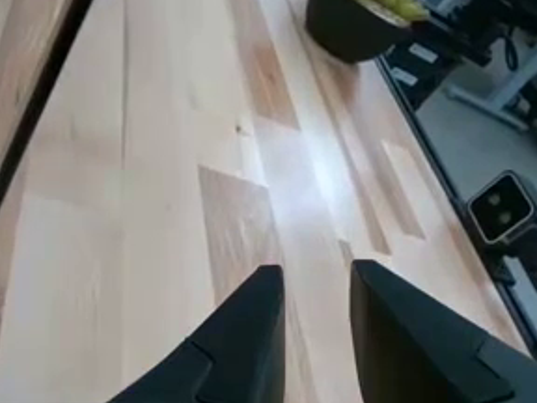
Would the pot at <351, 30> survive a crop that discards the right half of the image?
Answer:
no
If the image were mistakenly rotated a full 360 degrees, which side of centre would the pot at <351, 30> land on, right or left?
Answer:
right
